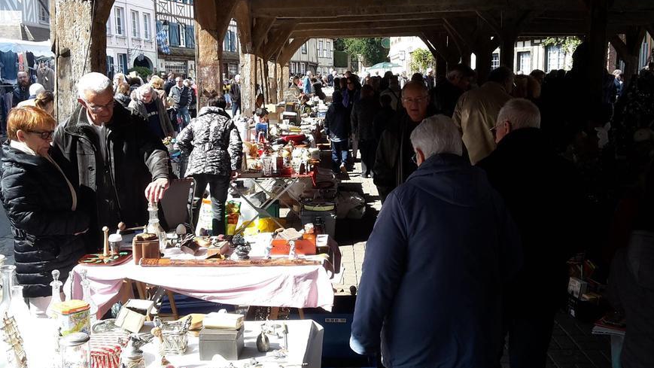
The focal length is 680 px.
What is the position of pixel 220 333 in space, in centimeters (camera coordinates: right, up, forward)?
(-37, -53, 238)

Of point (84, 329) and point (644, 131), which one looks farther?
point (644, 131)

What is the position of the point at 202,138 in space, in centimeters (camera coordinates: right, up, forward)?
(-123, 44, 665)

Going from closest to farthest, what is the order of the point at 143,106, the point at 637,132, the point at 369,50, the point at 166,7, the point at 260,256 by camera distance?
the point at 260,256
the point at 637,132
the point at 143,106
the point at 166,7
the point at 369,50

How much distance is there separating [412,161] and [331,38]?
20.8m

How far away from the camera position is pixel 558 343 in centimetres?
438

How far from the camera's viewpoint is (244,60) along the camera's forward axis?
13043 mm

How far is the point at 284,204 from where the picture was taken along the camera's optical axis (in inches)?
319

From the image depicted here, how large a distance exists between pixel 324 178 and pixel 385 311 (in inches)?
234

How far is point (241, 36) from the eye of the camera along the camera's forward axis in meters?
12.7

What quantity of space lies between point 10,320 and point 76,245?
1353 mm

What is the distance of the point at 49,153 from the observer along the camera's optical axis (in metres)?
3.45

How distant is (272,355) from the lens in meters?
2.41

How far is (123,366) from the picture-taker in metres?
2.18

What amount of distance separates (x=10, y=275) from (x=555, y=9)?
11.6 meters

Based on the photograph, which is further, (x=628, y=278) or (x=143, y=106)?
(x=143, y=106)

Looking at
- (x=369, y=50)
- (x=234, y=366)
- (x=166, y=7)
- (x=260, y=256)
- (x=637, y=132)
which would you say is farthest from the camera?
(x=369, y=50)

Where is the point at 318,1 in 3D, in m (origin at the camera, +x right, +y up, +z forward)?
(-0.16, 3.44, 12.77)

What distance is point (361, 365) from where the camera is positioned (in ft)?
11.1

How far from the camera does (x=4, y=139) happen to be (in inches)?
606

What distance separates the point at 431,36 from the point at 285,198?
593 inches

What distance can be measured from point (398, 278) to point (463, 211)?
320 mm
